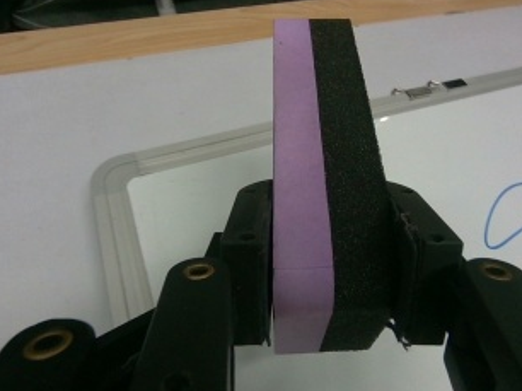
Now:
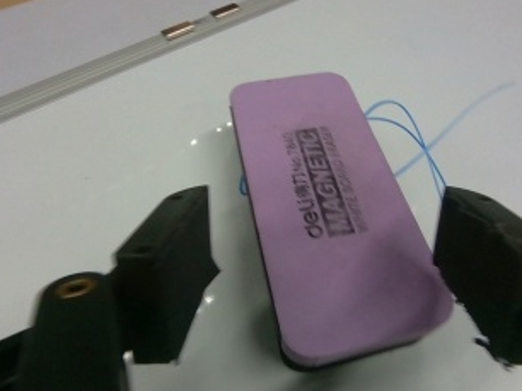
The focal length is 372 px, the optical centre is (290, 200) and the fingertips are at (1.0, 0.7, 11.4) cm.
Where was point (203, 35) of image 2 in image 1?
[436, 101]
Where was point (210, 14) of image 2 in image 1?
[442, 84]
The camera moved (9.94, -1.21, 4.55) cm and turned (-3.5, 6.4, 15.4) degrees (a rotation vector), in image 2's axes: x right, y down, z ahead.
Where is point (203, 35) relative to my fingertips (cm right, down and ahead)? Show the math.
Same point in image 1: (436, 101)
Lens distortion: small
With the camera's turn undone = (436, 101) rotated by (3.5, -6.4, -15.4) degrees = (359, 51)
Disparity in x = 359 - 203 = 156 px
Pixels from centre = 359 - 290 = 69 px
Depth = (focal length * move right - pixels from centre * move ahead) / disparity = (372 * 9.94 - 69 * 4.55) / 156 = (3697.68 - 313.95) / 156 = 3383.73 / 156 = 21.7 cm
Right of the camera = (x - centre x) * depth / focal length = (203 - 290) * 21.7 / 372 = -5.1 cm
Down from the camera = (y - centre y) * depth / focal length = (35 - 200) * 21.7 / 372 = -9.6 cm
From the fingertips = (right, down, depth) - fingertips = (-5.1, -9.6, 21.7) - (1.0, 0.7, 11.4) = (-6.1, -10.3, 10.3) cm
Between the fingers? no
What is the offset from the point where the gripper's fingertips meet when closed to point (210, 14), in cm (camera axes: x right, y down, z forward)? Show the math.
Same point in image 1: (442, 84)
Lens distortion: small
With the camera's turn undone = (442, 84) rotated by (3.5, -6.4, -15.4) degrees = (361, 32)
Disparity in x = 361 - 210 = 151 px
Pixels from centre = 361 - 290 = 71 px
Depth = (focal length * move right - pixels from centre * move ahead) / disparity = (372 * 9.94 - 71 * 4.55) / 151 = (3697.68 - 323.05) / 151 = 3374.63 / 151 = 22.3 cm
Right of the camera = (x - centre x) * depth / focal length = (210 - 290) * 22.3 / 372 = -4.8 cm
Down from the camera = (y - centre y) * depth / focal length = (14 - 200) * 22.3 / 372 = -11.2 cm
From the fingertips = (right, down, depth) - fingertips = (-4.8, -11.2, 22.3) - (1.0, 0.7, 11.4) = (-5.8, -11.9, 10.9) cm
Between the fingers? no
